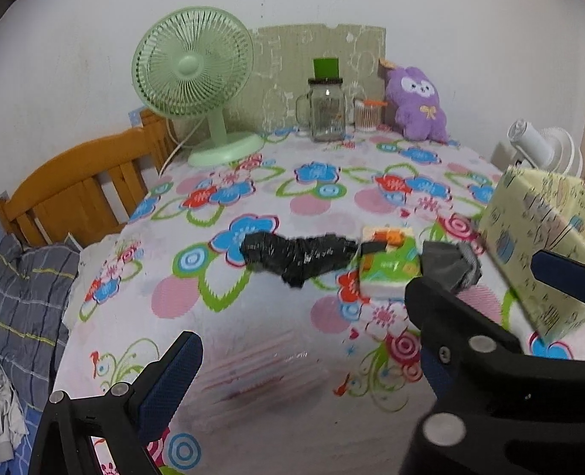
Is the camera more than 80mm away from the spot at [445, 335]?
Nope.
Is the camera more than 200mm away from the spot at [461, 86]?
Yep.
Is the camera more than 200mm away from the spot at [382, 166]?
Yep.
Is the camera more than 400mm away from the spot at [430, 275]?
Nope.
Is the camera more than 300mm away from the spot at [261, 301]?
Nope.
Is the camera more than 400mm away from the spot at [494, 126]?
Yep.
